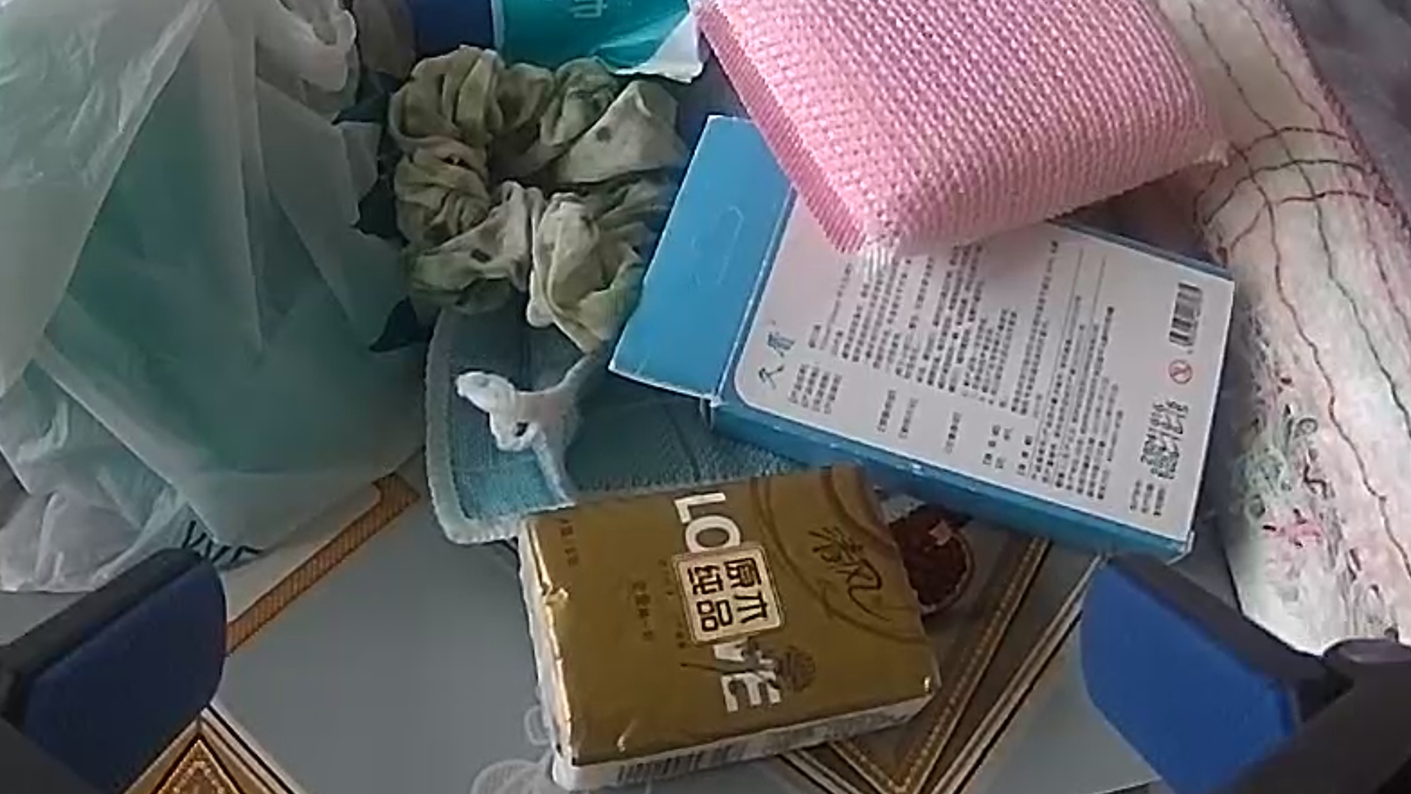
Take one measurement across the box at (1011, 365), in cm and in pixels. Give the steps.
Actual size ≈ 16.0 cm
Edges: (656, 255), (1208, 426)
Size in the image = √((1208 − 656)² + (426 − 255)²) = 578 px
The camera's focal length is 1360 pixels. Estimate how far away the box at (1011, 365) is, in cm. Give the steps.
Depth = focal length × actual size / size in the image = 1360 × 16.0 / 578 = 37.6 cm
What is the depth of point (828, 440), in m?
0.353
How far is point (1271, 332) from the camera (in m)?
0.337
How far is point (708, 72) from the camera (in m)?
0.418
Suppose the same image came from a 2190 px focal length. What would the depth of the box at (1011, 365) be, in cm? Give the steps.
Depth = focal length × actual size / size in the image = 2190 × 16.0 / 578 = 60.6 cm
